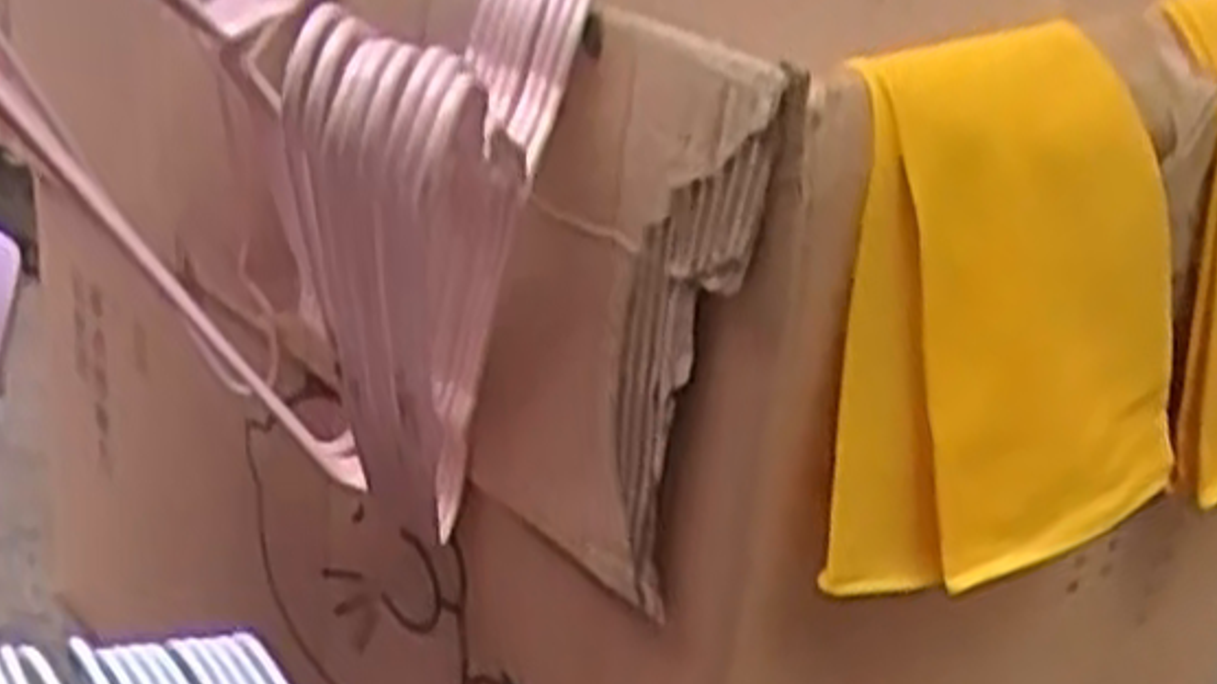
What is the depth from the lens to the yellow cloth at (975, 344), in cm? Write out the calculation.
Edges: (990, 33), (986, 582)
Real span across the line of sight ≈ 24.4 cm
Span in the image = √((990 − 986)² + (582 − 33)²) = 549 px
Focal length ≈ 1630 px
Depth = focal length × real span ÷ span in the image = 1630 × 24.4 ÷ 549 = 72.4 cm
